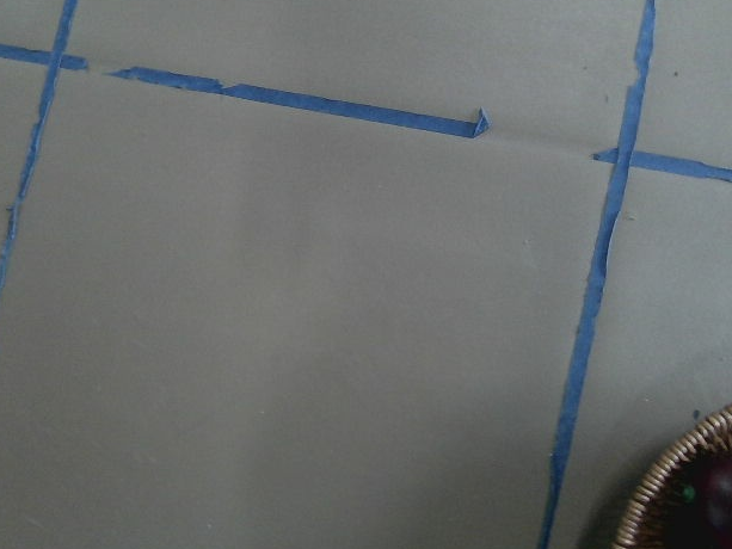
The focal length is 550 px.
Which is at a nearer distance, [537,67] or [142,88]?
[537,67]

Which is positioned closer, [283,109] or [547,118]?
[547,118]

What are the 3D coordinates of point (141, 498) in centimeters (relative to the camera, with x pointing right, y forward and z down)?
(-15.0, 36.8, 14.9)

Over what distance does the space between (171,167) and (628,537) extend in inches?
14.04

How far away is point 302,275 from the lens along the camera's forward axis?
365 mm

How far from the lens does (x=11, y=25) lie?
1.329ft

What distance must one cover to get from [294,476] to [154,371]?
117mm

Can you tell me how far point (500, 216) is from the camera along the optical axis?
0.351 m

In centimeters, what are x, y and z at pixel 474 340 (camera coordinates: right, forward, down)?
(6.9, 34.8, 4.2)

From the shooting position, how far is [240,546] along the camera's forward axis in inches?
14.08

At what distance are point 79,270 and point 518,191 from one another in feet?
0.991

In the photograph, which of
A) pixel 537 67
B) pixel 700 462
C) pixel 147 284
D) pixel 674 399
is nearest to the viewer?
pixel 700 462

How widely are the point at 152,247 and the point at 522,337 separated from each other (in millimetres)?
253

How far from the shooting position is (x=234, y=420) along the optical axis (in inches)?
14.33

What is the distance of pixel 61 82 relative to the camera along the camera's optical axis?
0.397 m

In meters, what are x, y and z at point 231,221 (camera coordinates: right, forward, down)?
(-0.091, 0.374, -0.036)

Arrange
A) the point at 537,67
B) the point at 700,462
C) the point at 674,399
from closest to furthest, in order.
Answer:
1. the point at 700,462
2. the point at 674,399
3. the point at 537,67

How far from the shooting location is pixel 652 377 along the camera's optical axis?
33.2 cm

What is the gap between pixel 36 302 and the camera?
1.270ft

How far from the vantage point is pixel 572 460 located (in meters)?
0.334

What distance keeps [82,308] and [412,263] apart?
9.02 inches

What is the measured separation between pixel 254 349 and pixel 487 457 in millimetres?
164

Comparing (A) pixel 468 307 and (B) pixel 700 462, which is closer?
(B) pixel 700 462
